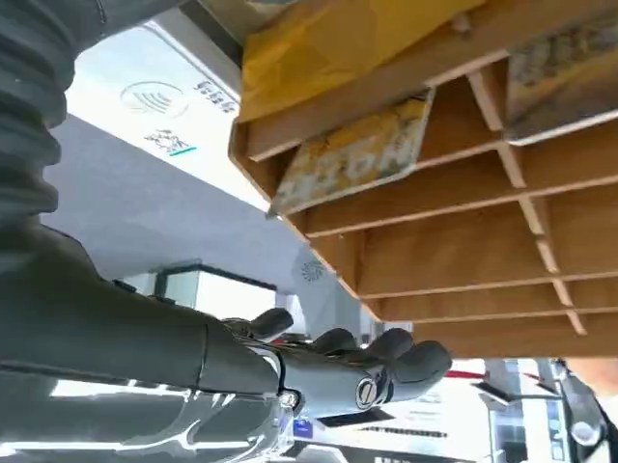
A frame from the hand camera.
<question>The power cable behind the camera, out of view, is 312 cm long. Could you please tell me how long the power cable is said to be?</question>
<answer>312 cm</answer>
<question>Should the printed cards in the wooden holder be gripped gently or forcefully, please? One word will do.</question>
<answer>Gently</answer>
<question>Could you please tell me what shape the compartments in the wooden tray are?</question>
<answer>Rectangular</answer>
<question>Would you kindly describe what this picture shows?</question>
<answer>A dark robotic hand reaches below a wooden compartmented holder with a few printed cards in it, in a bright, blurry indoor space.</answer>
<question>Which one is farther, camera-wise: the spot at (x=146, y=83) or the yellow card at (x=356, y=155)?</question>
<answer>the spot at (x=146, y=83)</answer>
